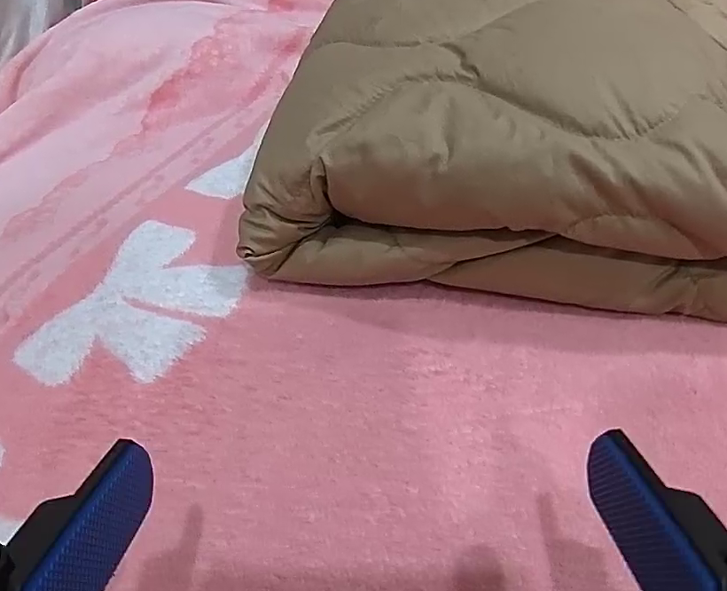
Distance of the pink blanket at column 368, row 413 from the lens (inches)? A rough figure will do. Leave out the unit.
7
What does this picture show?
A folded, quilted tan item lies on a pink blanket with white shapes on it, with two blue and black gripper fingers in the foreground.
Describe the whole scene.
A soft pink blanket with a white pattern on the left covers the surface. A puffy brownish-tan quilted item is folded on top of it toward the upper right. The two blue and black fingers of a gripper reach in from the bottom corners.
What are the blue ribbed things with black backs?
They are the fingers of the gripper.
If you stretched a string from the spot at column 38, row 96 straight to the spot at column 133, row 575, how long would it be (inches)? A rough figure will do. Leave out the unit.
18
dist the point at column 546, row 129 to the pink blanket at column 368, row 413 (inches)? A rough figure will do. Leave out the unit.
4
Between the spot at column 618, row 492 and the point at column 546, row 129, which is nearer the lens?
spot at column 618, row 492
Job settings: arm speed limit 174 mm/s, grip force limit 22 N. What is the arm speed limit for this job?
The arm speed limit is 174 mm/s.
